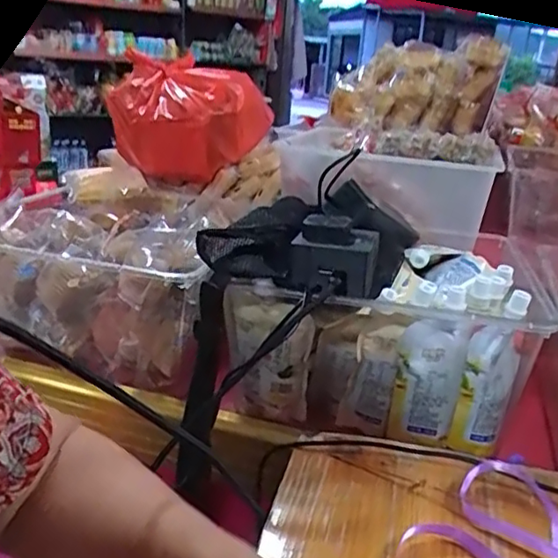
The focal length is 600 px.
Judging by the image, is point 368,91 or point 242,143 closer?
point 242,143

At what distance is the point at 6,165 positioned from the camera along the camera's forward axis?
7.509 ft

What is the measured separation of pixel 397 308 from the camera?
0.497m

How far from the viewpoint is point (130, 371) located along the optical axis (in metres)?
0.632

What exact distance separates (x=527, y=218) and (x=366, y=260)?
75.6 centimetres

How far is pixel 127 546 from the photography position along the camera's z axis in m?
0.275

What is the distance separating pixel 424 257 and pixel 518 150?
522mm

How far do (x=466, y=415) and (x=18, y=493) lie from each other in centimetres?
36.8

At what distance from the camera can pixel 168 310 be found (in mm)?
590

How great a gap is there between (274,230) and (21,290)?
269mm

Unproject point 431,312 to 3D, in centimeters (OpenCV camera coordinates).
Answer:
(12.7, 2.7, 49.8)

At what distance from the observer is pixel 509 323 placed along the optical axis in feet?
1.617

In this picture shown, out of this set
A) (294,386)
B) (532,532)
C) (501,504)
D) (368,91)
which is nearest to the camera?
(532,532)

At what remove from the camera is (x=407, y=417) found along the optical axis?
1.764 feet

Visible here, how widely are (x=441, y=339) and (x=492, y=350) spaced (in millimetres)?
43

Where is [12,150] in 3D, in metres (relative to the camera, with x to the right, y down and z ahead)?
(-1.019, -0.490, 2.286)

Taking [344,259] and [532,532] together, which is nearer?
[532,532]

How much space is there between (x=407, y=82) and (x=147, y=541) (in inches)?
38.77

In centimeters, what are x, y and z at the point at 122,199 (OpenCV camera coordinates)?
(-22.0, -11.2, 84.3)

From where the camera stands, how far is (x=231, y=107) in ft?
2.695

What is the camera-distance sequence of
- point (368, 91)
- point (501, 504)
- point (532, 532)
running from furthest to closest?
1. point (368, 91)
2. point (501, 504)
3. point (532, 532)

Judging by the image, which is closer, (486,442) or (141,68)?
(486,442)

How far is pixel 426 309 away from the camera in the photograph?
0.495 m
